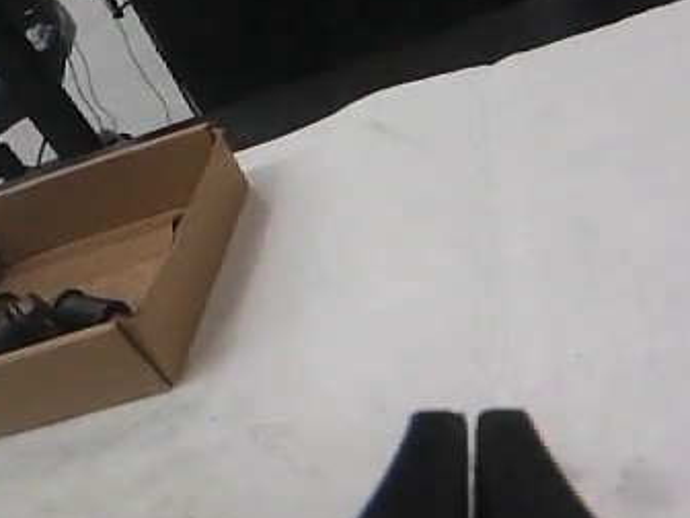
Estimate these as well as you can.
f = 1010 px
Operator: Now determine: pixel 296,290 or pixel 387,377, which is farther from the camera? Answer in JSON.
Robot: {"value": "pixel 296,290"}
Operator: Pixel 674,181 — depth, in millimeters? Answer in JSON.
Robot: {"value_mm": 377}
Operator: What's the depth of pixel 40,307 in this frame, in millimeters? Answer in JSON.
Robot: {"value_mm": 476}
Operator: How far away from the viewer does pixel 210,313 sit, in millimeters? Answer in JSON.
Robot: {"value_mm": 439}
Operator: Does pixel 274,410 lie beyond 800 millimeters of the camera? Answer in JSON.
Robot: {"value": false}
